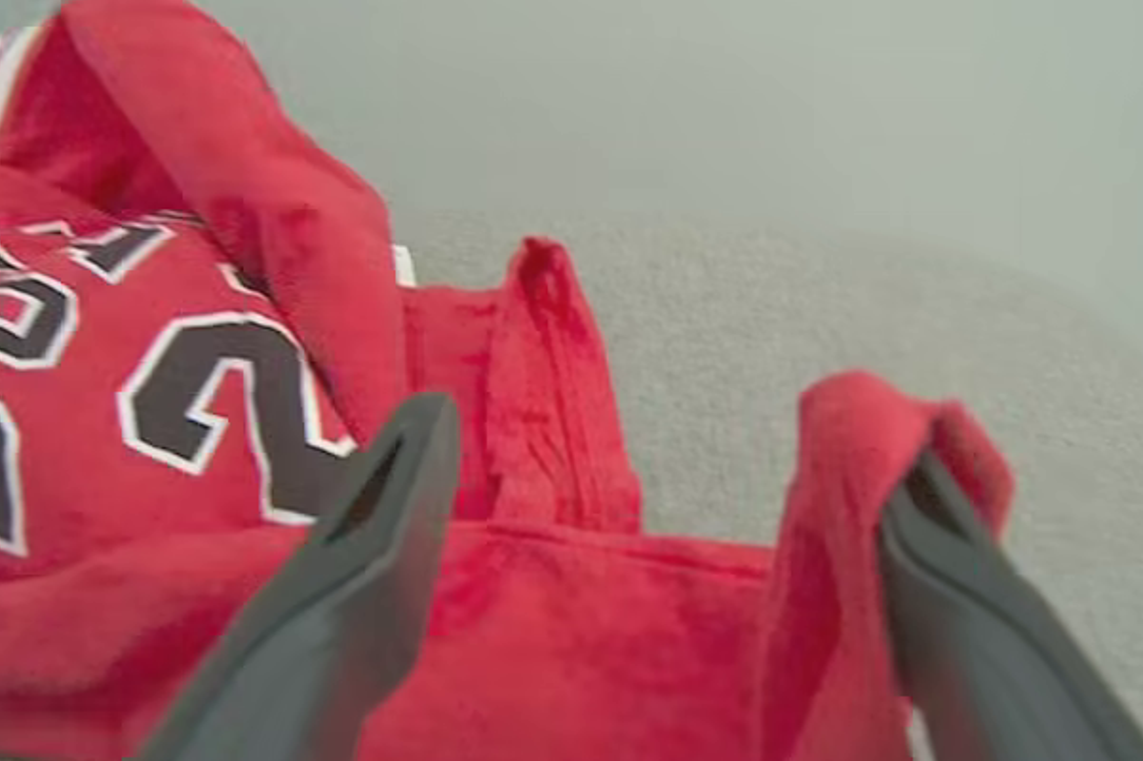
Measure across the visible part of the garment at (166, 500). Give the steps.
Real span ≈ 15.7 cm
Endpoints: (56, 760), (317, 149)
Span in the image = sqrt((317 - 56)^2 + (760 - 149)^2) = 664 px
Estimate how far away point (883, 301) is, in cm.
38.4
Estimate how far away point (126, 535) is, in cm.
19.1
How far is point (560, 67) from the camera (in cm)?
68.8
